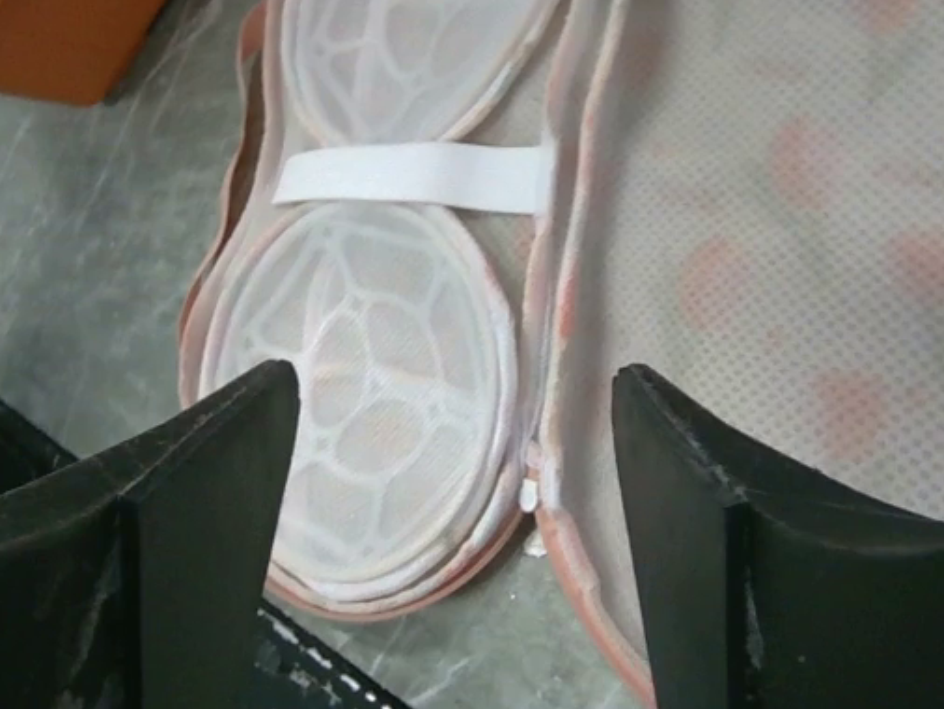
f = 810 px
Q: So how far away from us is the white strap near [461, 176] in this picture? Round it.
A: It's roughly 28 cm from the lens.
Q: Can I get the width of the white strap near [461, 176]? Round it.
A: Close to 2 cm.
